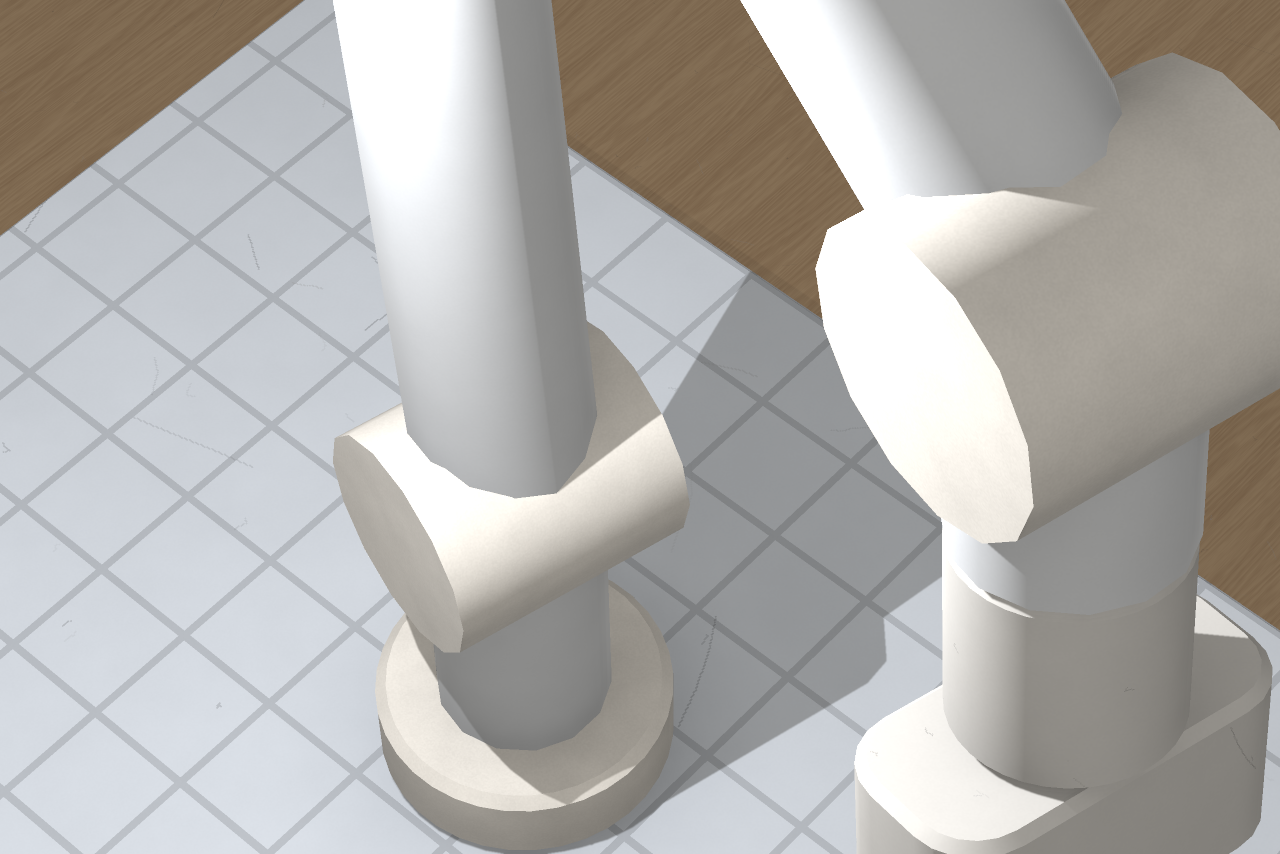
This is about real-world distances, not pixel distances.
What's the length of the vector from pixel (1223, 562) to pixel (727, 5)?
56cm

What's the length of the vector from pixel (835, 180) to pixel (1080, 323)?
165cm

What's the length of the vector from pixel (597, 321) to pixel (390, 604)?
15cm

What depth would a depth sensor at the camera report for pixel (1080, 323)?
77cm

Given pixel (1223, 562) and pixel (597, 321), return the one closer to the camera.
pixel (597, 321)

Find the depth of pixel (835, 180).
241cm

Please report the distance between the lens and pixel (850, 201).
240cm

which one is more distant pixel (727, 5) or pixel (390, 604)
pixel (727, 5)

